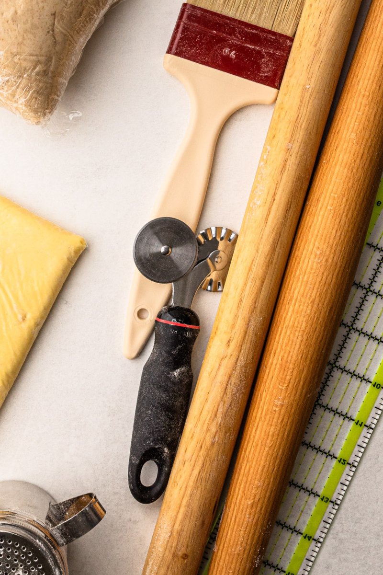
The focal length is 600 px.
1. Width of the pizza cutter black wheel please.
Options: 17.4 centimetres | 4.0 centimetres | 8.3 centimetres
4.0 centimetres
2. How far does the camera sit from the black rubber handle near (163, 400)?
Options: 35.3 centimetres | 19.3 centimetres
35.3 centimetres
3. What does the black rubber handle near (163, 400) measure across?
Options: 2.9 centimetres | 4.2 centimetres
2.9 centimetres
